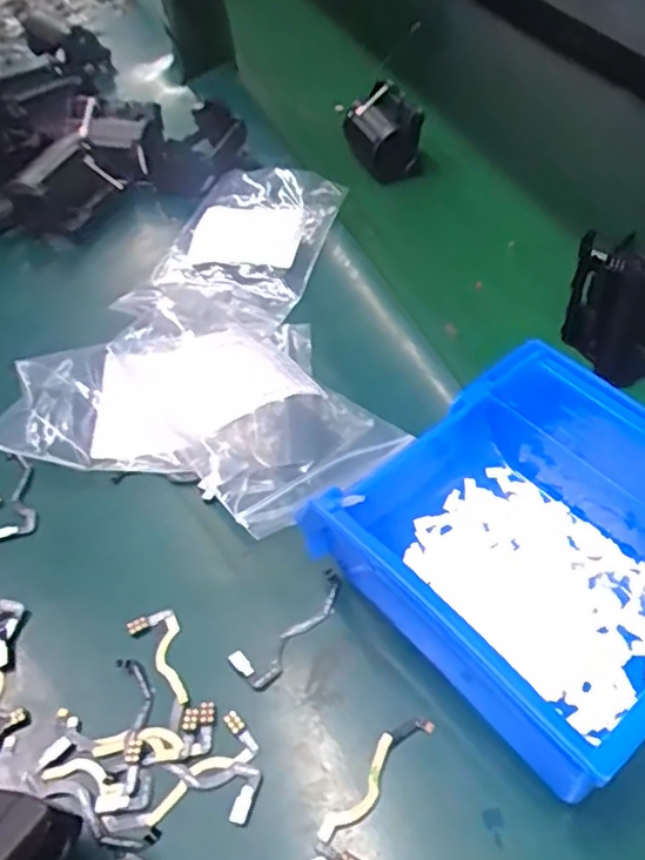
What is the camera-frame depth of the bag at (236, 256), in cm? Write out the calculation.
Edge pixels: (290, 168), (228, 313)
Real span parallel to the image plane ~ 9.8 cm
Span in the image = sqrt((290 - 228)**2 + (313 - 168)**2) = 158 px
Focal length ~ 720 px
Distance = focal length * real span / span in the image = 720 * 9.8 / 158 = 44.7 cm
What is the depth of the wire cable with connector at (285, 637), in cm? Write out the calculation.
Edge pixels: (235, 672), (341, 579)
Real span parallel to the image plane ~ 5.5 cm
Span in the image = sqrt((341 - 235)**2 + (672 - 579)**2) = 141 px
Distance = focal length * real span / span in the image = 720 * 5.5 / 141 = 28.1 cm
